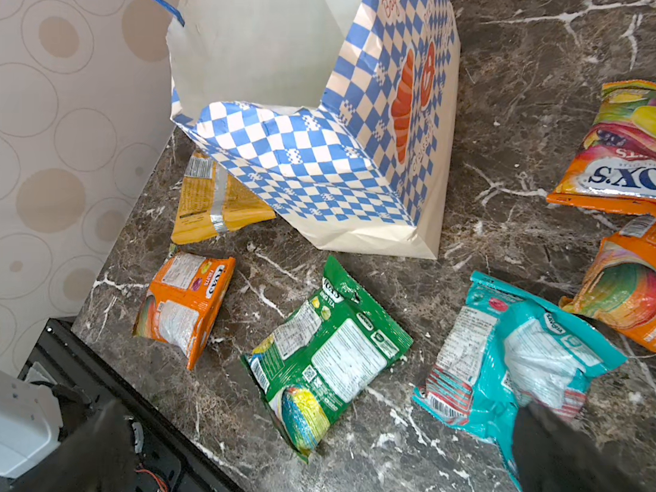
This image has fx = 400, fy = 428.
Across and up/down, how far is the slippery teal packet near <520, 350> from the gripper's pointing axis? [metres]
0.166m right and 0.169m down.
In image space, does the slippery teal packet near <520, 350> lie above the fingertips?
Yep.
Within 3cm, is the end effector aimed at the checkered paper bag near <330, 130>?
Yep.
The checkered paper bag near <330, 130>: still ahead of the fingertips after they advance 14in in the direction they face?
Nope.
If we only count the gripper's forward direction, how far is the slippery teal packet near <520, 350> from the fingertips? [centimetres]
Around 18.9cm.
